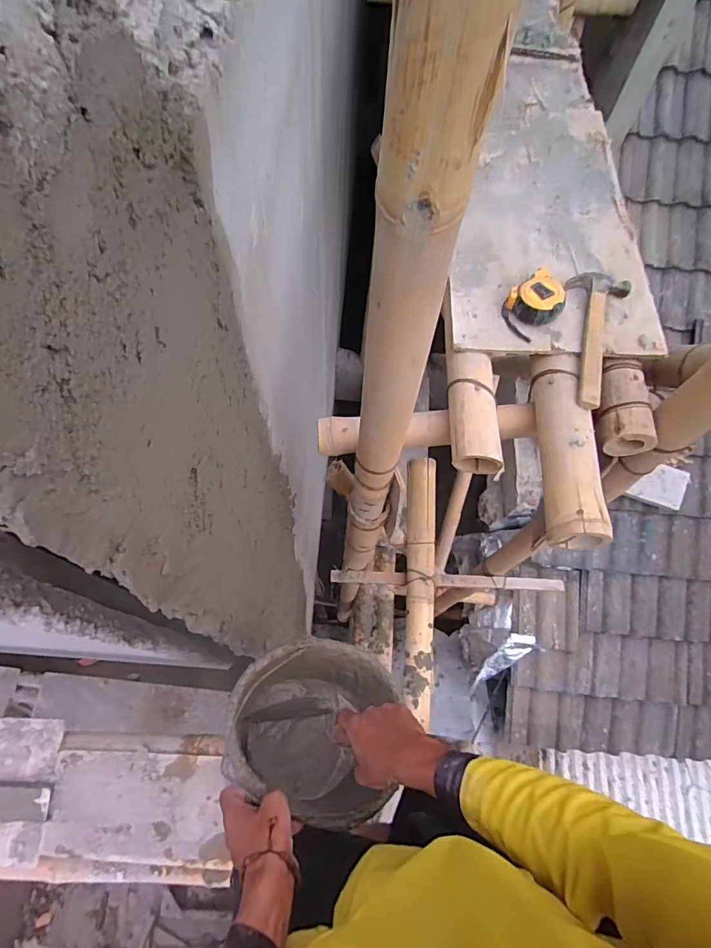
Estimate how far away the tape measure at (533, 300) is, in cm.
73.8
